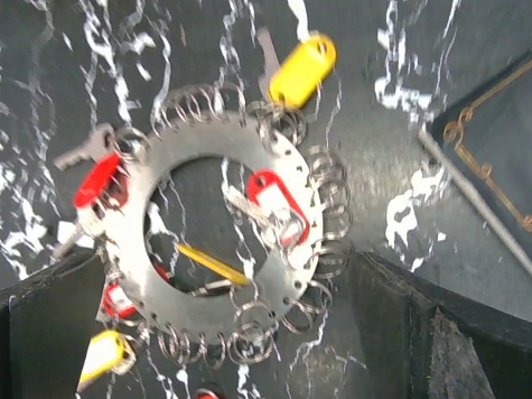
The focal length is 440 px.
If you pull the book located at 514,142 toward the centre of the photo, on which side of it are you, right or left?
Left.
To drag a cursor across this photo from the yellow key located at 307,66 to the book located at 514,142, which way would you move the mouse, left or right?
Right.
